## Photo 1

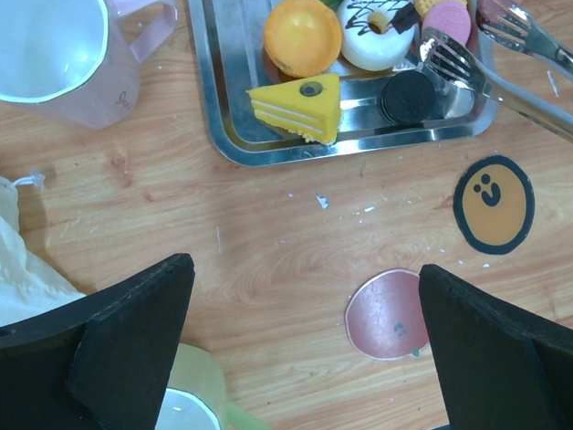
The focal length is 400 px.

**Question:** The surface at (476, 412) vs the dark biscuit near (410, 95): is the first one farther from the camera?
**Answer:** no

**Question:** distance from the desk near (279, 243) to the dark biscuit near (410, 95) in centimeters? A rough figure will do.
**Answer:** around 17 cm

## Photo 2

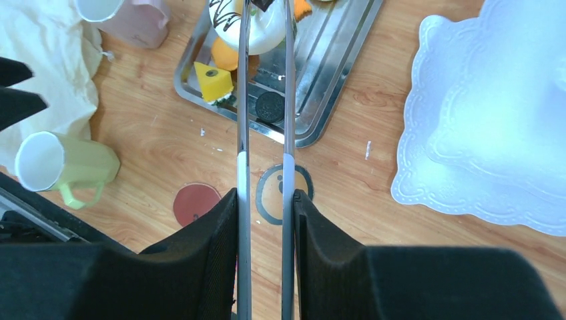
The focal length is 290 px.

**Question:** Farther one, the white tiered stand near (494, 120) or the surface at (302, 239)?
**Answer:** the white tiered stand near (494, 120)

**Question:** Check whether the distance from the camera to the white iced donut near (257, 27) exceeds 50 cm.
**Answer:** no

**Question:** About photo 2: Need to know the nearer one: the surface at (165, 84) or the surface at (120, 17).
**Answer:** the surface at (120, 17)

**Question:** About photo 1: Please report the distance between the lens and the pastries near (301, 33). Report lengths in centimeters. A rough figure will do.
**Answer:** around 31 cm

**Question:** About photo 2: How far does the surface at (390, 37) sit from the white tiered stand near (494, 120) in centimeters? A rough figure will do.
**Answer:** around 21 cm

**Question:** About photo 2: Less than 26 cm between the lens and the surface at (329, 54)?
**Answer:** no

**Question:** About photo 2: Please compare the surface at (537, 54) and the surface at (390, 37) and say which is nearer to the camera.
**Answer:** the surface at (537, 54)

